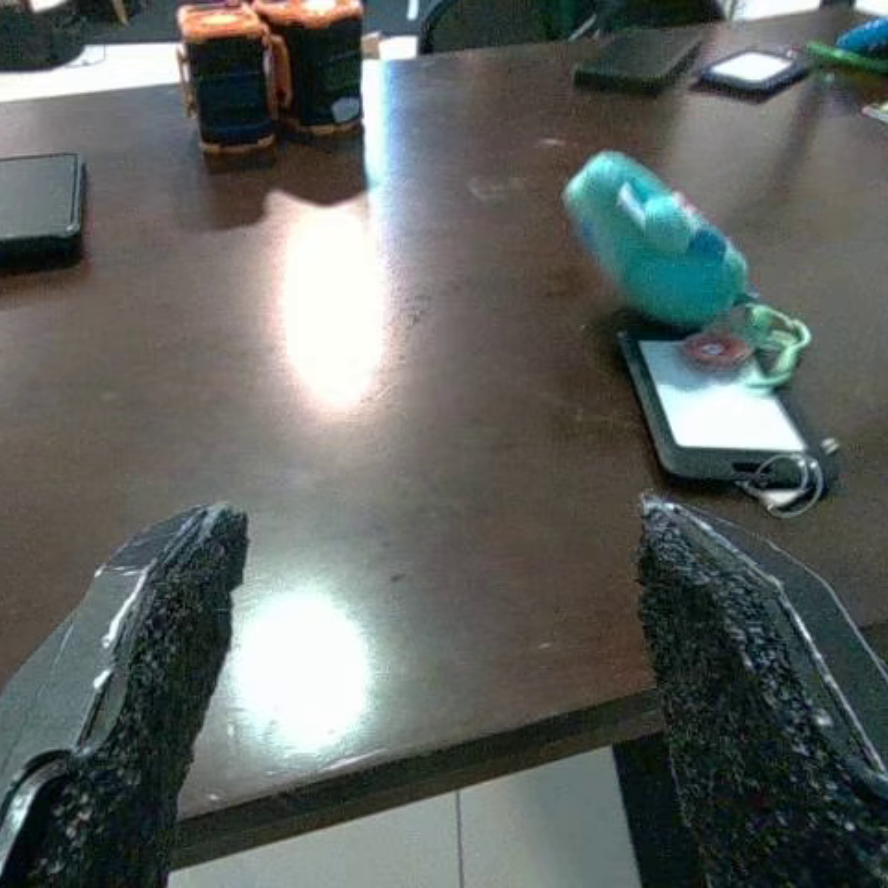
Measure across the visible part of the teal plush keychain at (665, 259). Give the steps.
Actual size ≈ 12.5 cm
Edge pixels: (576, 178), (791, 373)
Size in the image = √((791 − 576)² + (373 − 178)²) = 290 px
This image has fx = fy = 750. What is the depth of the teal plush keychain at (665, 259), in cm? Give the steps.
Distance = focal length × actual size / size in the image = 750 × 12.5 / 290 = 32.3 cm
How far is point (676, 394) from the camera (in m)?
0.31
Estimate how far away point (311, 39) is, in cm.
53.2
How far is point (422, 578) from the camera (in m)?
0.25
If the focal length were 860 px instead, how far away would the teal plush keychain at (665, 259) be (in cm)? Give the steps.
Distance = focal length × actual size / size in the image = 860 × 12.5 / 290 = 37.1 cm
